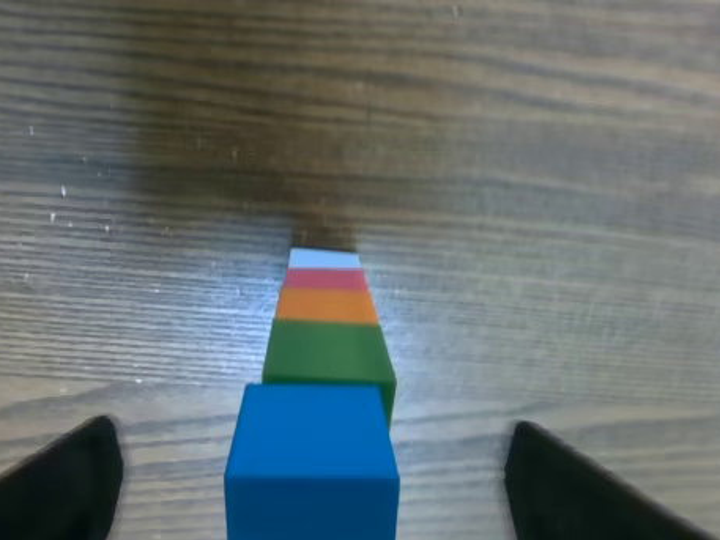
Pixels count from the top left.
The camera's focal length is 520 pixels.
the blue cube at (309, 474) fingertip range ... 2.4 cm
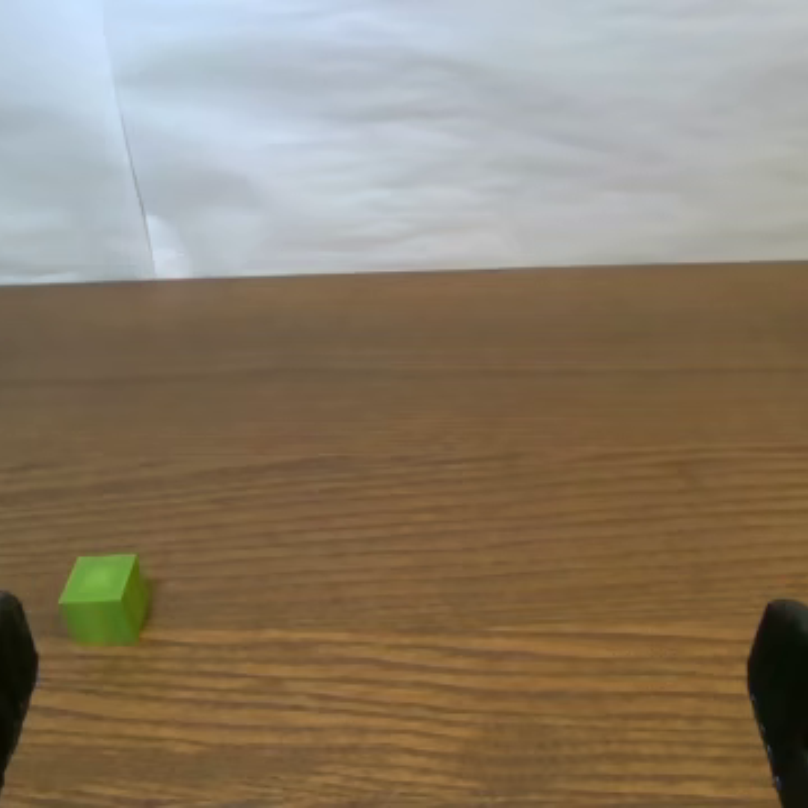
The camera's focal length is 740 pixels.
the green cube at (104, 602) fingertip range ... 24.2 cm
